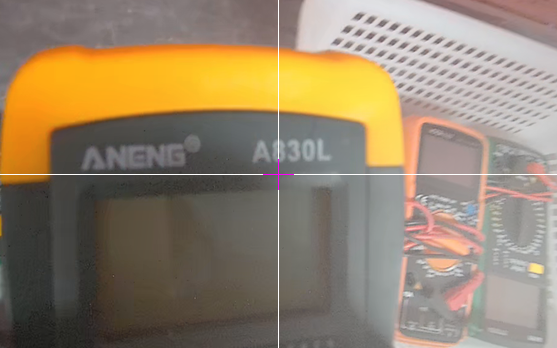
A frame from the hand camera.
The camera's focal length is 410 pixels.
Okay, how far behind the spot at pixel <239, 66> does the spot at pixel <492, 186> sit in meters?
approximately 0.343 m
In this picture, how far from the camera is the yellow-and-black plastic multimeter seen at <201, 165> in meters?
approximately 0.066 m
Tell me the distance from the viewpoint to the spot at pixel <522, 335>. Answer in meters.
approximately 0.412 m
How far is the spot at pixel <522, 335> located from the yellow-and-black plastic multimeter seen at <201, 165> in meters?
approximately 0.428 m
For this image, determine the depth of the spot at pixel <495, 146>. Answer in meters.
approximately 0.425 m
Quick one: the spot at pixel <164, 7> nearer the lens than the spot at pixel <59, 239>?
nope
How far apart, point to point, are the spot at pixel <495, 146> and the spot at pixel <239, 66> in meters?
approximately 0.410 m
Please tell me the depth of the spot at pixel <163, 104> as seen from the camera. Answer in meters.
approximately 0.064 m
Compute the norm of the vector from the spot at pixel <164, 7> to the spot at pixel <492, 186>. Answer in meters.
approximately 0.329 m
